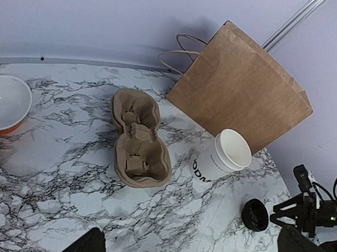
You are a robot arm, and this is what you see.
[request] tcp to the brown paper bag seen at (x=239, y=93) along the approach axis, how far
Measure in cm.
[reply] 42.8 cm
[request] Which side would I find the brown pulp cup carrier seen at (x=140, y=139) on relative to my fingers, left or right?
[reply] left
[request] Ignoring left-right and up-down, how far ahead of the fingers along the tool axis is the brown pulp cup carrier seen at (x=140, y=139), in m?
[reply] 0.274 m
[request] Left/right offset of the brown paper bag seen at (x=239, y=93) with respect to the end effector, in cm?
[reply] 12.4 cm right
